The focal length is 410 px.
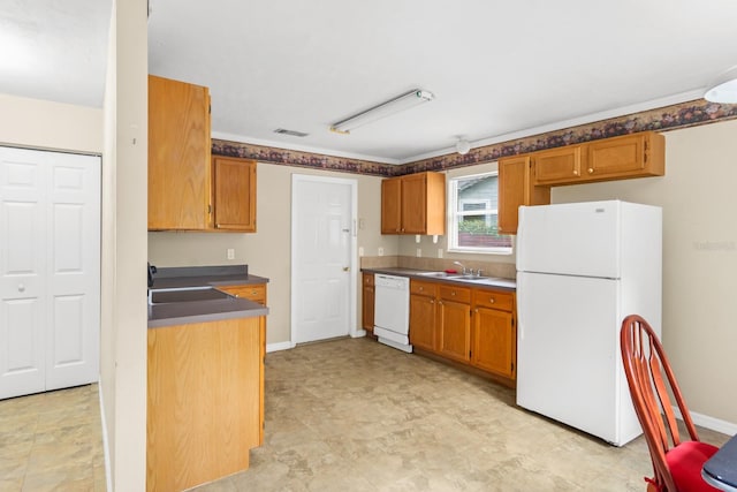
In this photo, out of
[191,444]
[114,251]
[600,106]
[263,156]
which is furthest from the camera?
[263,156]

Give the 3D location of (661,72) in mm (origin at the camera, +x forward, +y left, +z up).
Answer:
(2691, -1923, 1141)

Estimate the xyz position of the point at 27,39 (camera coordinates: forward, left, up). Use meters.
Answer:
(2.31, 1.92, 1.16)

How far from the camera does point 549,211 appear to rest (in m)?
3.05

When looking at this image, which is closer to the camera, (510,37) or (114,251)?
(114,251)

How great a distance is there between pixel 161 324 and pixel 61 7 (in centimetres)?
162

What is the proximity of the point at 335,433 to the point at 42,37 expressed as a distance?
297cm

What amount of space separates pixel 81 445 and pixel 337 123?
323cm

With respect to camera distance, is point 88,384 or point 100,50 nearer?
point 100,50

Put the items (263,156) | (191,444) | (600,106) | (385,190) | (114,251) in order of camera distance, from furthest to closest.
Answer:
1. (385,190)
2. (263,156)
3. (600,106)
4. (191,444)
5. (114,251)

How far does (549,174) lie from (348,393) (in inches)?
103

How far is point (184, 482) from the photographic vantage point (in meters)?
2.15

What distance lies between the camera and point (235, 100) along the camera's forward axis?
11.1ft

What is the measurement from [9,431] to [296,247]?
299 cm

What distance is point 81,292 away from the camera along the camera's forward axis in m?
3.65

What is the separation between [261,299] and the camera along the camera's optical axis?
4203 millimetres

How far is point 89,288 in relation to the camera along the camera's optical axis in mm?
3680

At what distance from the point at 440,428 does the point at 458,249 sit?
2.50 meters

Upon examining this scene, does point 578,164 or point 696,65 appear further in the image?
point 578,164

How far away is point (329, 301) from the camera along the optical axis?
5.32m

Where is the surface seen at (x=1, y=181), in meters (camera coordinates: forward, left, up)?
(3.32, 2.97, 0.52)

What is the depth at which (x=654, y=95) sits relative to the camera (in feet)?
10.2

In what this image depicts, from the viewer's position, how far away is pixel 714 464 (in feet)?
3.67
